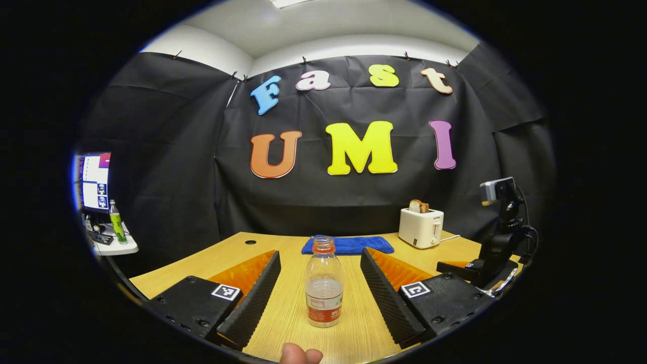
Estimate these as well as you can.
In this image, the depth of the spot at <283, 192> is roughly 79 cm.
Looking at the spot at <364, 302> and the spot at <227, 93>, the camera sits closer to the spot at <364, 302>.
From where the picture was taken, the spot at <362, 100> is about 77 cm away.
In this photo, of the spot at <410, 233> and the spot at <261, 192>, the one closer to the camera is the spot at <410, 233>.
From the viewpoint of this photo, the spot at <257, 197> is 81 cm away.
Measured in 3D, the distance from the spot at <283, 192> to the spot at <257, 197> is 16 cm.
